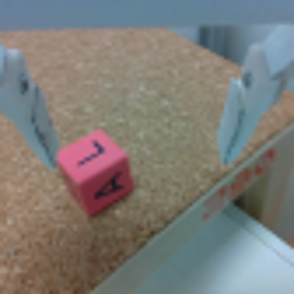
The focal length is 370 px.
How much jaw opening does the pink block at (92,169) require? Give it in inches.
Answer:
Best guess: 1.6 in.
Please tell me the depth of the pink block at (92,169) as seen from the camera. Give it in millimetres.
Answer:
Somewhere near 223 mm.
